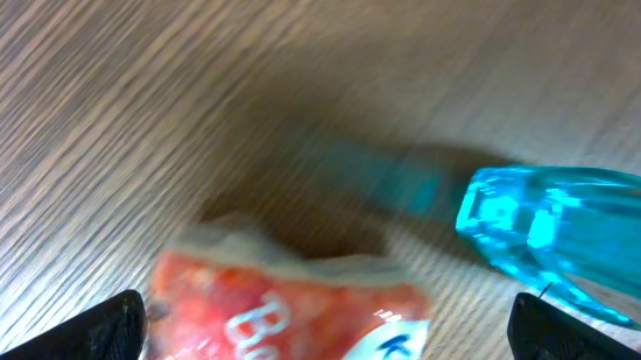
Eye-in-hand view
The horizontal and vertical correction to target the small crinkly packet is 1.5 centimetres left and 0.1 centimetres down.
